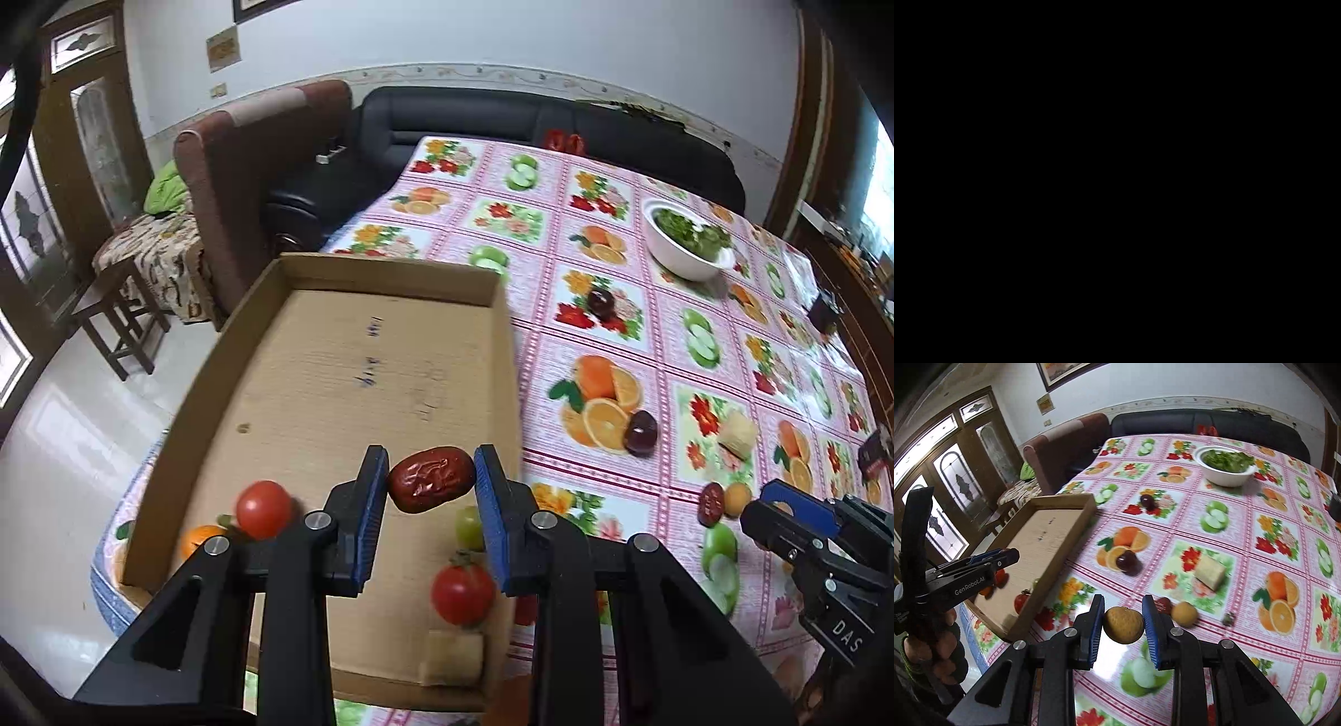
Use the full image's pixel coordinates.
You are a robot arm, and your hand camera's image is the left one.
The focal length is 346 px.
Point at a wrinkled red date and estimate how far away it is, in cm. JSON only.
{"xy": [432, 487], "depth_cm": 10.6}
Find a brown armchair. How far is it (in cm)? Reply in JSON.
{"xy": [252, 185], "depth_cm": 106.0}
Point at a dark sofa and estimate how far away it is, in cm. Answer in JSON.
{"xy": [537, 130], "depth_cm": 111.0}
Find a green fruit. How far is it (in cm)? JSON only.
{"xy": [470, 525], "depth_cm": 16.5}
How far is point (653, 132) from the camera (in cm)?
98.1
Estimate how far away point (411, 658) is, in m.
0.130
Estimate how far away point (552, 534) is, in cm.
7.1
